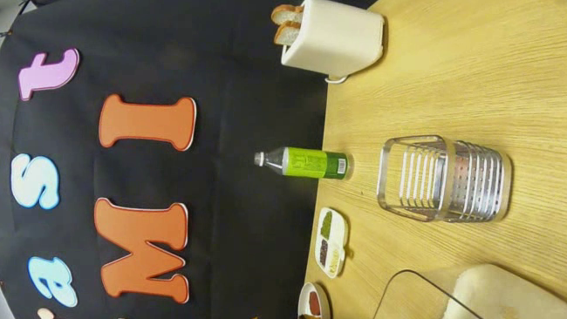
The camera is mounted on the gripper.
Along the viewing direction, how far away is pixel (149, 37) (cm)?
71.8 centimeters
Quick check: how far is the green bottle at (306, 163) from the white toaster at (331, 36) (cm)?
28.3 centimeters
Give an estimate of the distance between pixel (149, 37) and pixel (407, 2). In cm, please.
71.6 centimeters
distance camera the green bottle at (306, 163)
In cm, please.
55.8 centimeters
I'd like the distance from the camera to the white toaster at (331, 36). In cm, please.
41.7 centimeters
Distance of pixel (305, 145) from the lens (cm)?
83.5 centimeters
Pixel (317, 302) — depth (cm)?
64.0 centimeters
